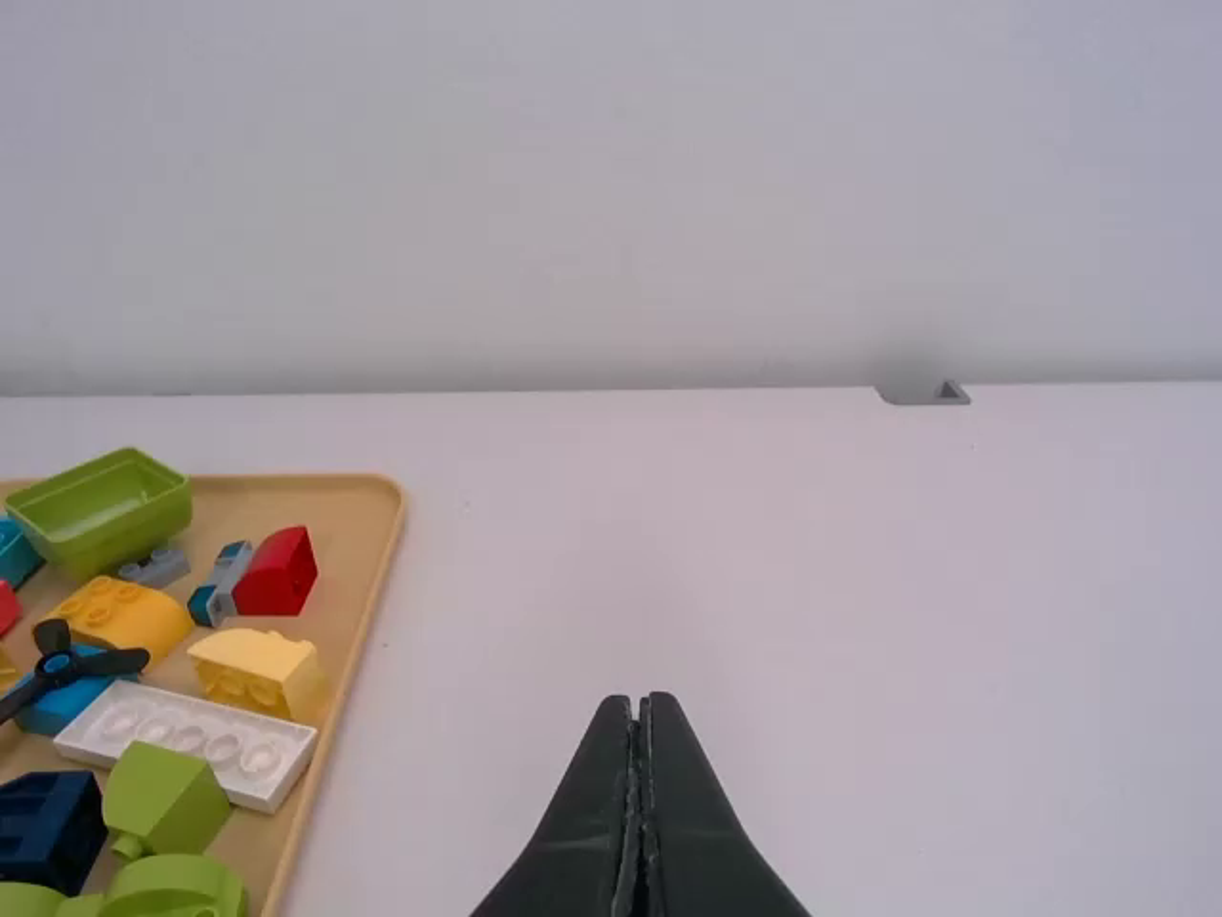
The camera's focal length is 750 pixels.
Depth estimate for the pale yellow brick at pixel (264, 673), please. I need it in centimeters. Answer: 29.4cm
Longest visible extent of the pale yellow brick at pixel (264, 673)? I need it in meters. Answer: 0.053m
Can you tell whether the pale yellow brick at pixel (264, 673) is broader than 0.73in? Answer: yes
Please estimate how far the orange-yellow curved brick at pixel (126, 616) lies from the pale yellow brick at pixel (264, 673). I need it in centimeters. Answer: 9.3cm
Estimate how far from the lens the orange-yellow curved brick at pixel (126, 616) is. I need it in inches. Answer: 13.2in
